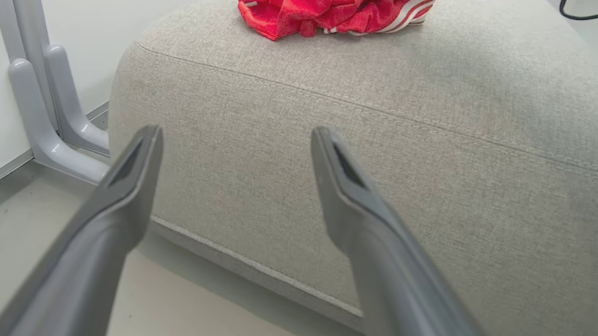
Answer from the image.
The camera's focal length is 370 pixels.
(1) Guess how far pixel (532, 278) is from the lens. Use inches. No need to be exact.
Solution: approximately 13 in
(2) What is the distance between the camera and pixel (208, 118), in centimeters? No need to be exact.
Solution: approximately 34 cm
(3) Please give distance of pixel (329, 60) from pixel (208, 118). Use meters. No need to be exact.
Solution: approximately 0.12 m
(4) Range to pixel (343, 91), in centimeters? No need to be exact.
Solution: approximately 32 cm
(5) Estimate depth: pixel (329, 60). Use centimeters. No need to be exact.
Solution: approximately 34 cm
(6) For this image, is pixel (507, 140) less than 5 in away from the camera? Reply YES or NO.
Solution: NO
